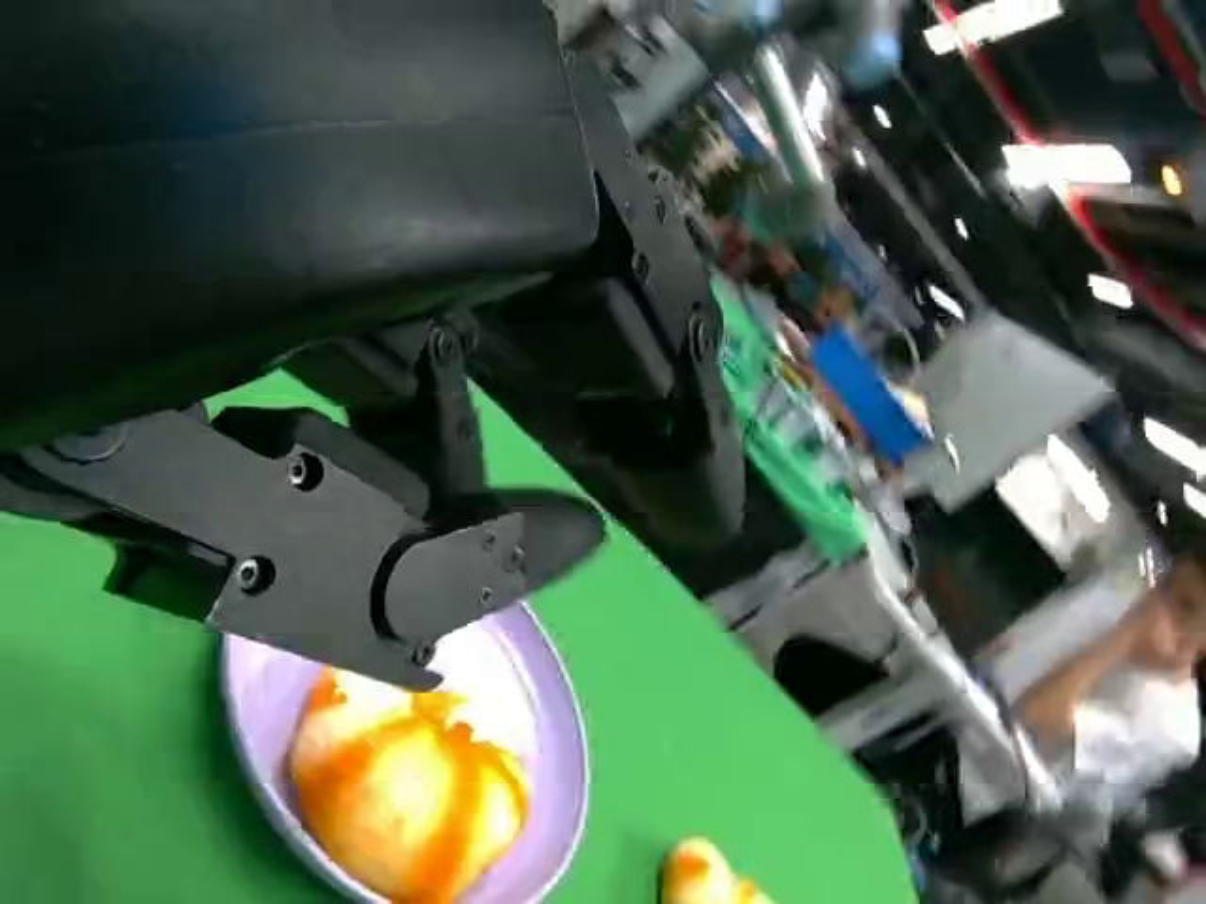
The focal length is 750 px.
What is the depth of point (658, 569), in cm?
68.3
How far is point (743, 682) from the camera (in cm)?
66.2
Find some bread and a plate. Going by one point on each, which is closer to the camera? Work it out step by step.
Bread: at (411, 801), depth ≈ 27.0 cm
Plate: at (500, 660), depth ≈ 40.8 cm
Depths: 27.0 < 40.8
Answer: bread
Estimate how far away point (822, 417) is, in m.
1.155
